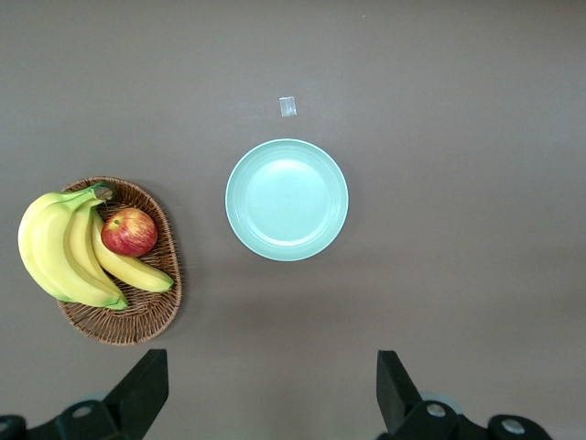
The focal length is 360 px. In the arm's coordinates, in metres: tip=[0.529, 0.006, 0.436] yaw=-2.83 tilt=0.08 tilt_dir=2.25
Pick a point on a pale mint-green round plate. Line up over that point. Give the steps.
Pale mint-green round plate: pixel (286, 190)
Spot straight below the gripper: (282, 219)
Gap right in the image ≈ 0.008 m
Gap up in the image ≈ 0.049 m
Image right, in the arm's axes = (cos(yaw), sin(yaw)) = (cos(-2.83), sin(-2.83)) = (-0.952, -0.307)
Image up, in the arm's axes = (-sin(yaw), cos(yaw)) = (0.307, -0.952)
Move = gap right · image right + gap up · image up = 0.008 · (-0.952, -0.307) + 0.049 · (0.307, -0.952) = (0.007, -0.049) m
New position = tip + move = (0.529, 0.006) + (0.007, -0.049) = (0.536, -0.043) m
Length of the move = √(0.007² + (-0.049)²) = 0.049 m
Lined up already (within 0.02 m)? 0.049 ≥ 0.02, so no
